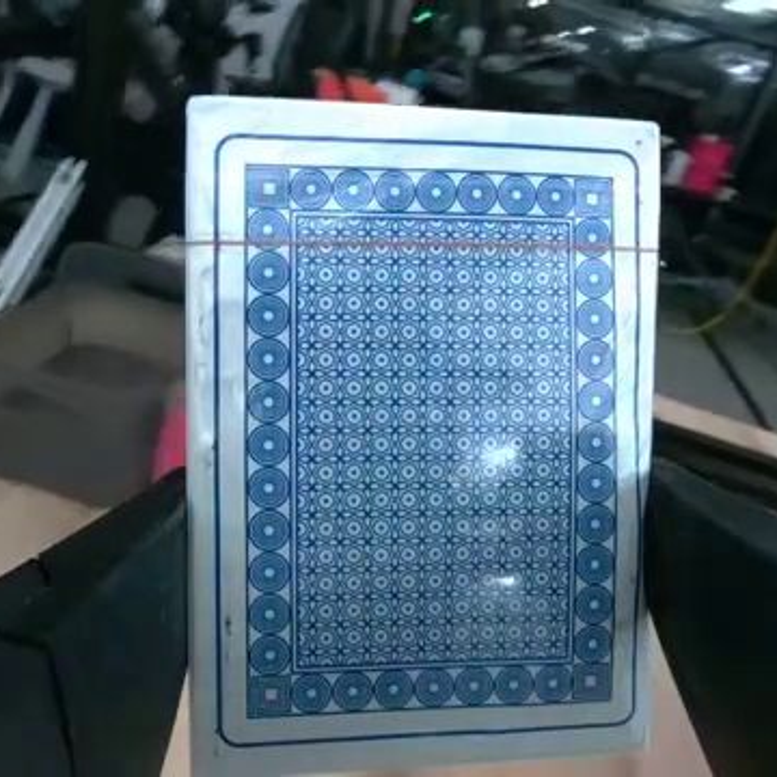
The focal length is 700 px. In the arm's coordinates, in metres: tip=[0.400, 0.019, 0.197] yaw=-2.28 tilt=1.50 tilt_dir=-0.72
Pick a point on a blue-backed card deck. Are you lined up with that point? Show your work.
Blue-backed card deck: pixel (421, 238)
Where the gripper would land if lowered straight down: (427, 501)
Offset right in the picture ≈ -0.011 m
Offset up in the picture ≈ 0.005 m
Picture right, in the arm's axes = (cos(yaw), sin(yaw)) = (cos(-2.28), sin(-2.28)) = (-0.651, -0.759)
Picture up, in the arm's axes = (-sin(yaw), cos(yaw)) = (0.759, -0.651)
Move = offset right * picture right + offset up * picture up = -0.011 * (-0.651, -0.759) + 0.005 * (0.759, -0.651) = (0.011, 0.005) m
Goal = tip + move = (0.400, 0.019) + (0.011, 0.005) = (0.411, 0.024) m
Distance to move = sqrt(0.011^2 + 0.005^2) = 0.012 m
Lined up (within 0.02 m)? 0.012 < 0.02, so yes
